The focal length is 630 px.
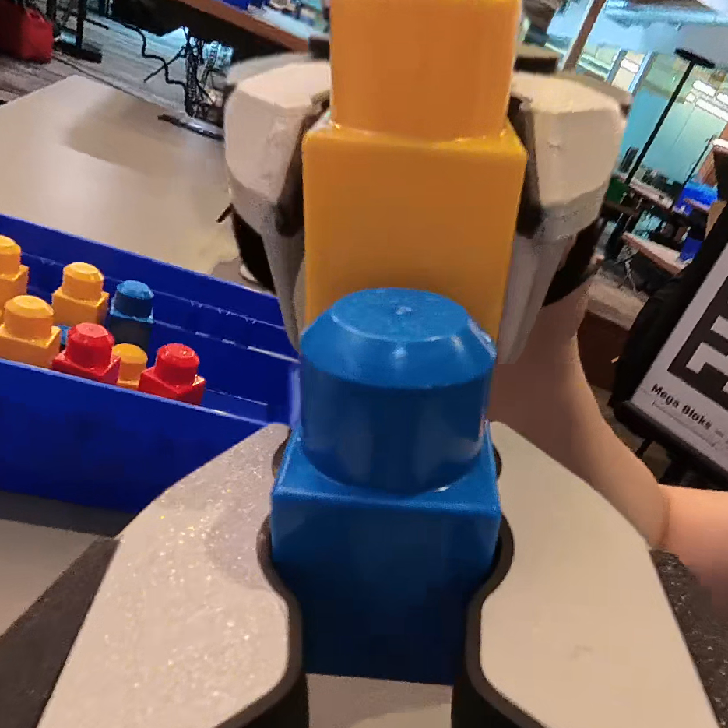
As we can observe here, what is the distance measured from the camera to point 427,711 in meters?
0.352

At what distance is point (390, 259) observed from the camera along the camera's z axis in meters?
0.105

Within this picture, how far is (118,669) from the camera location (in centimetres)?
6.9

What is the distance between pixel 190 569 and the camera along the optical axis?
85 mm

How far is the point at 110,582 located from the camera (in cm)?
8.3

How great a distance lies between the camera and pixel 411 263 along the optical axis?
104 millimetres

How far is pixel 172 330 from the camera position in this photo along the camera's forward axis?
0.563 m

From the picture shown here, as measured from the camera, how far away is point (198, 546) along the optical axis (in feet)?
0.295
